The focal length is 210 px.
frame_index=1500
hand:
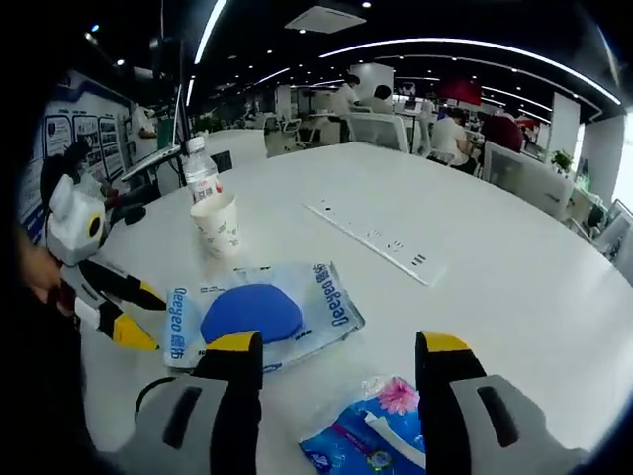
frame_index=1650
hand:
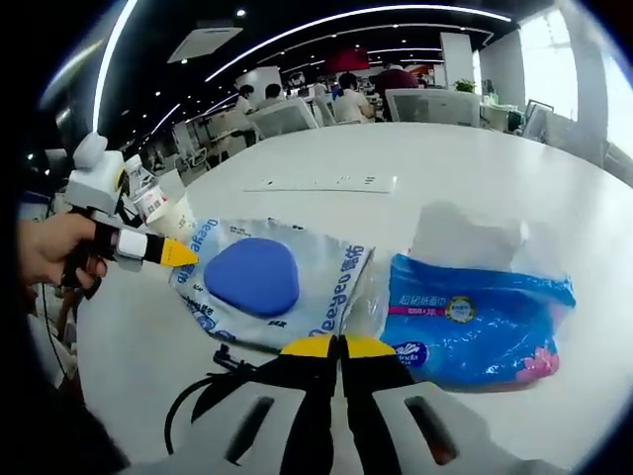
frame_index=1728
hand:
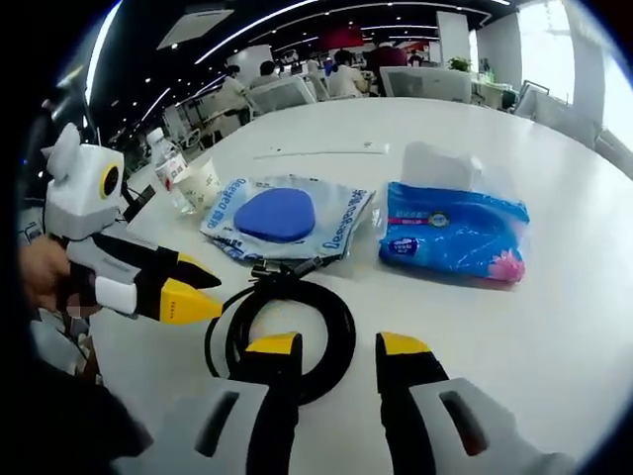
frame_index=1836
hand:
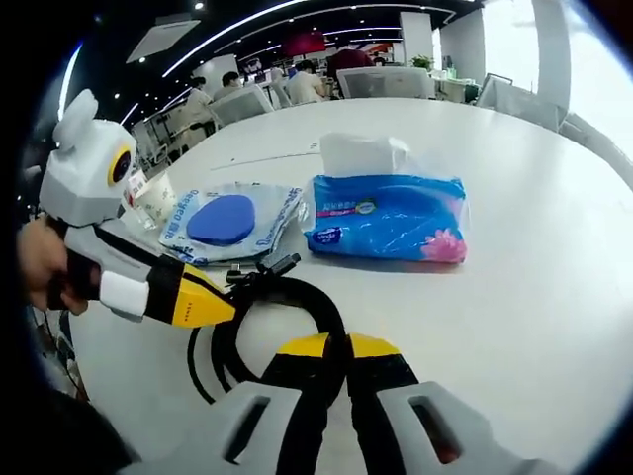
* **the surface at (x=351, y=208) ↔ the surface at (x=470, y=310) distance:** 134 mm
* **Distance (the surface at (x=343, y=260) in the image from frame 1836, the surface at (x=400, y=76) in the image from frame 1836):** 995 mm
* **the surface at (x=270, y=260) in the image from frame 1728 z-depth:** 207 mm
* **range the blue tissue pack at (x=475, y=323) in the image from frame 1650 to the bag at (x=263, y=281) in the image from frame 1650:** 173 mm
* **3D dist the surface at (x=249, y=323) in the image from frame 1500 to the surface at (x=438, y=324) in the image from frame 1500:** 205 mm
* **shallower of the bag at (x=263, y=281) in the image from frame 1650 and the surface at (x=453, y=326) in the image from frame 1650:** the surface at (x=453, y=326) in the image from frame 1650
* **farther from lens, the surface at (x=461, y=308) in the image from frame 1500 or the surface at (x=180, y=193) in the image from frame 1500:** the surface at (x=180, y=193) in the image from frame 1500
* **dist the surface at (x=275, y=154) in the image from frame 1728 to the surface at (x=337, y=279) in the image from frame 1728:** 356 mm
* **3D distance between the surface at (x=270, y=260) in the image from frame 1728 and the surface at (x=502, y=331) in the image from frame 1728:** 224 mm
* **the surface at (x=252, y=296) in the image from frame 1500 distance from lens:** 217 mm
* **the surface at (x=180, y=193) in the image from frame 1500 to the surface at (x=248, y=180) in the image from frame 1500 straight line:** 257 mm
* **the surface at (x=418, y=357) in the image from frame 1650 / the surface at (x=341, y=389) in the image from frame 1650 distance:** 54 mm
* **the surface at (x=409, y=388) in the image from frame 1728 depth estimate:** 56 mm
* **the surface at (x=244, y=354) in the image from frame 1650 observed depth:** 140 mm
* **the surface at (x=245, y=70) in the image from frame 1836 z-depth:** 2474 mm
